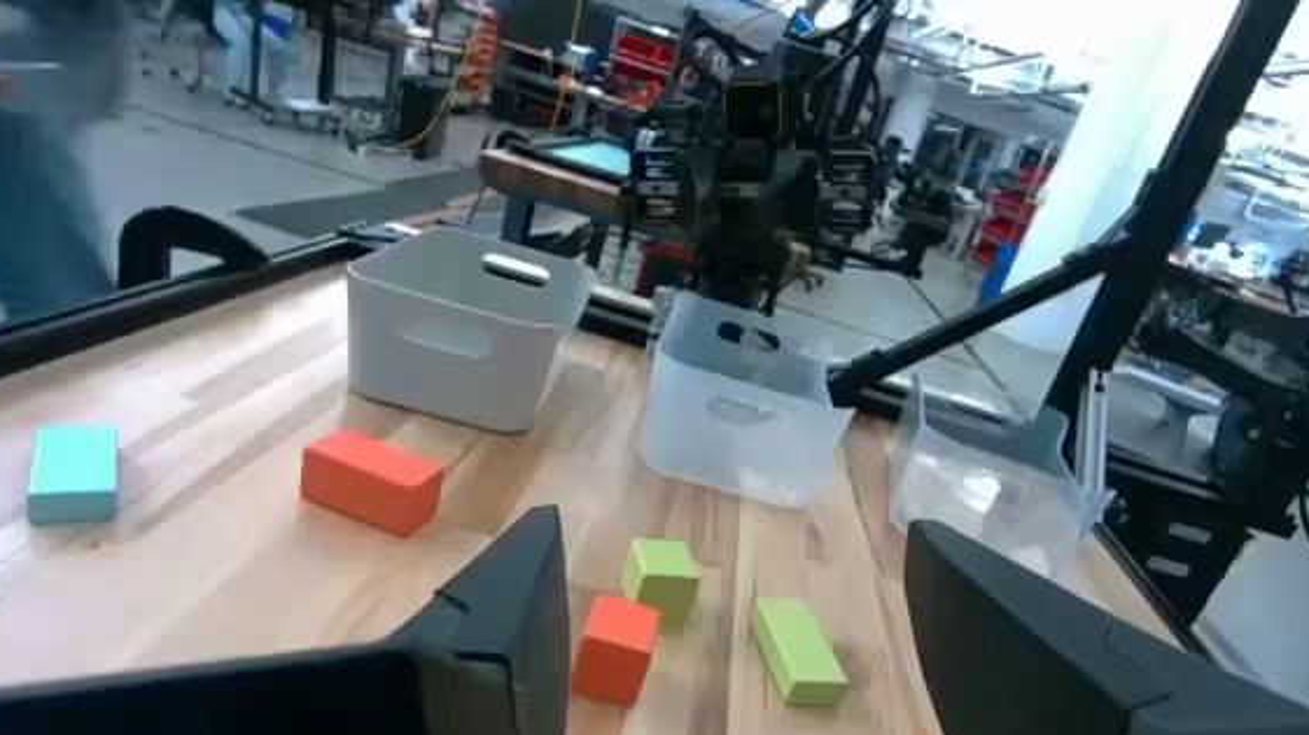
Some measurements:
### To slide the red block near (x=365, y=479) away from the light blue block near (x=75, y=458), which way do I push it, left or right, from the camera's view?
right

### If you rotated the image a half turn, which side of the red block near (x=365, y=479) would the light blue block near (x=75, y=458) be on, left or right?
right

